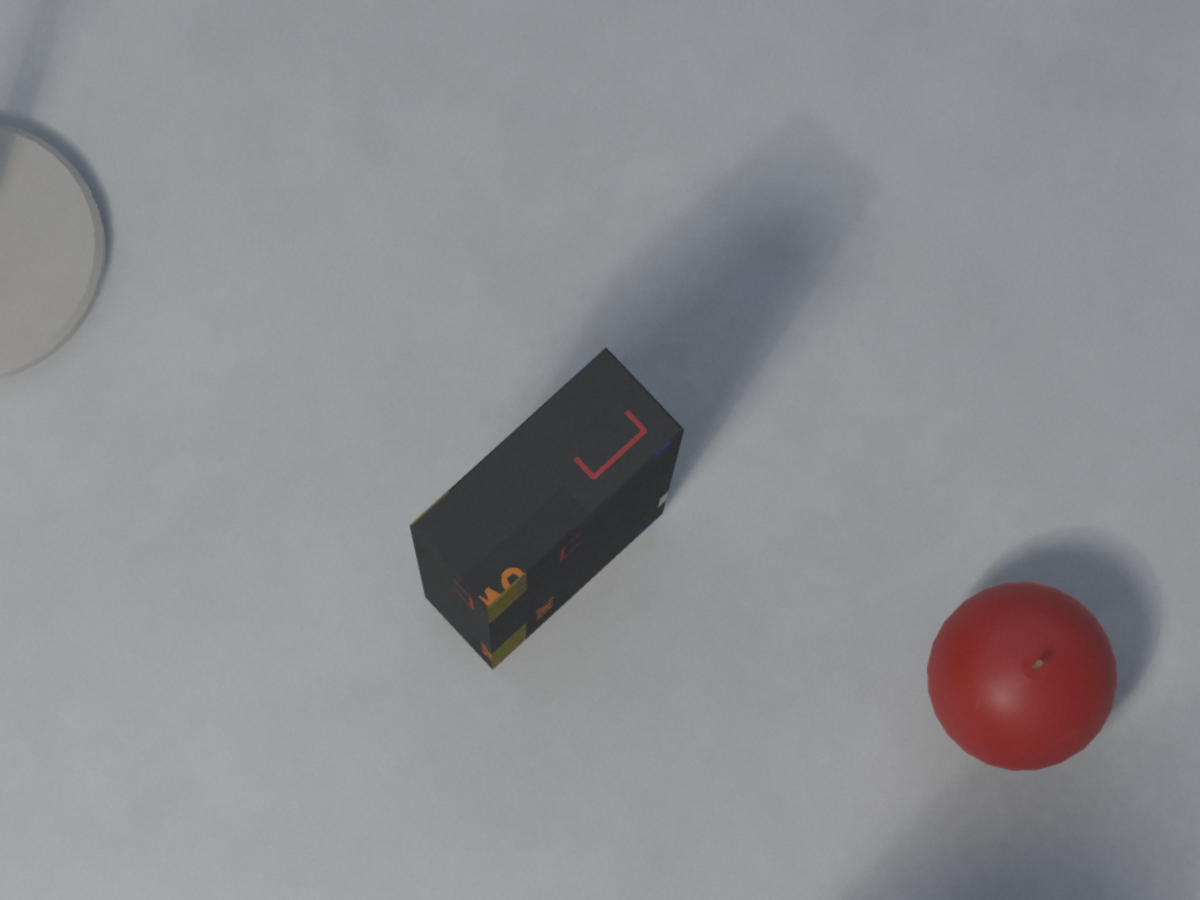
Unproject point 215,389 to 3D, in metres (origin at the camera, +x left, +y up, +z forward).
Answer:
(0.155, 0.024, 1.314)

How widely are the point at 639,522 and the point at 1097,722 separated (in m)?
0.191

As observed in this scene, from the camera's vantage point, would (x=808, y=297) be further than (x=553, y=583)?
Yes

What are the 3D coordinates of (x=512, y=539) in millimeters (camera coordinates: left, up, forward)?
(30, -31, 1122)

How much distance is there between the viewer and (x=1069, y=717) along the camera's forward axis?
123.6 centimetres

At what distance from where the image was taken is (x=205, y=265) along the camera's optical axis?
52.09 inches

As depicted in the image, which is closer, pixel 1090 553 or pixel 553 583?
pixel 553 583

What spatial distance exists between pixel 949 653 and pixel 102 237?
0.377 metres

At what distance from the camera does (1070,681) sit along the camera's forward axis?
123.5cm

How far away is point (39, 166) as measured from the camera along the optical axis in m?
1.315

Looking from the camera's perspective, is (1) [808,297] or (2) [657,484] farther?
(1) [808,297]

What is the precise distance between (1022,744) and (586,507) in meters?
0.221

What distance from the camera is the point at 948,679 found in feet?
4.091

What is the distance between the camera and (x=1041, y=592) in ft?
4.110

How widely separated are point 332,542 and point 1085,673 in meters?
0.302

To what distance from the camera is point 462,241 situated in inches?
52.26

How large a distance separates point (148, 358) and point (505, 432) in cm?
14.7

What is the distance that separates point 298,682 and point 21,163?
9.34 inches

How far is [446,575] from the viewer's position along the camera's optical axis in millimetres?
1150

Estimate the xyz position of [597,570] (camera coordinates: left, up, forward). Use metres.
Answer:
(0.001, -0.048, 1.293)

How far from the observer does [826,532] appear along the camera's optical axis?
130.9 centimetres
